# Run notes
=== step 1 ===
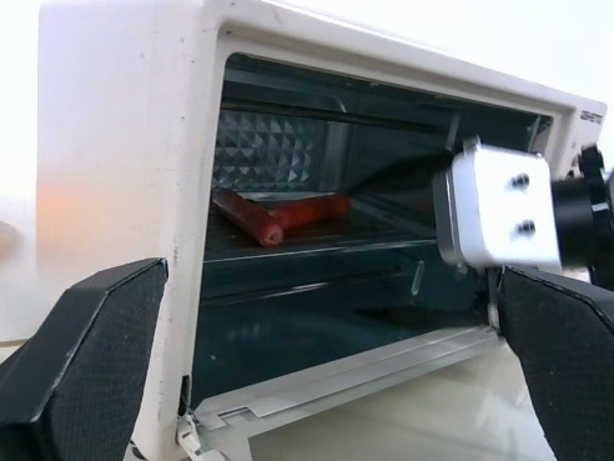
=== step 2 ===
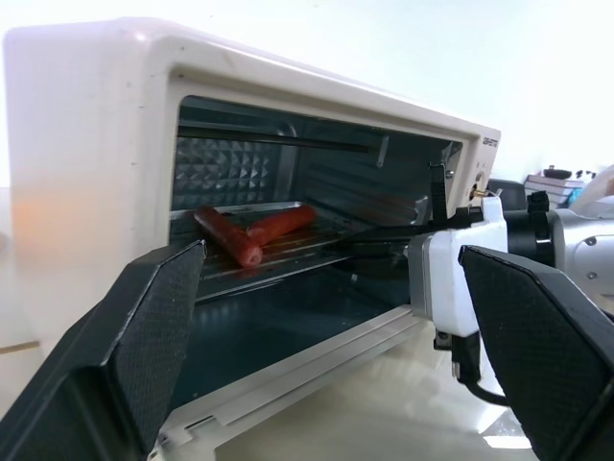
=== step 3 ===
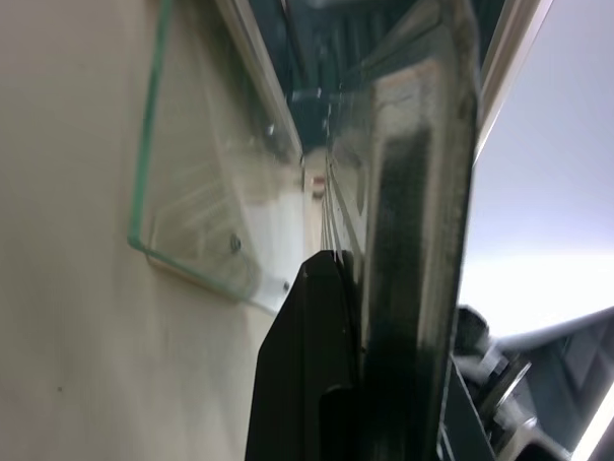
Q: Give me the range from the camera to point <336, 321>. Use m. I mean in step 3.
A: It's about 0.066 m away.
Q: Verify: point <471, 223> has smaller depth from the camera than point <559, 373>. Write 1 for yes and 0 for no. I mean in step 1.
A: 0
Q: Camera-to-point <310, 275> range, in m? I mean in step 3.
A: Its depth is about 0.076 m.
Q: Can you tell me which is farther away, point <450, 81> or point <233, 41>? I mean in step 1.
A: The farther one is point <450, 81>.
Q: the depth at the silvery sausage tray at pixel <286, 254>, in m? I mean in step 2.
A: Depth: 0.381 m.
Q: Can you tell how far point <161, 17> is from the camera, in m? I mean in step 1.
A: Estimated at 0.166 m.
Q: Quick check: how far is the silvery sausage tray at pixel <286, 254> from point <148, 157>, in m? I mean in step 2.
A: My estimate is 0.261 m.
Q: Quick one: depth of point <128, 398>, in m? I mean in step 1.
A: I'd say 0.081 m.
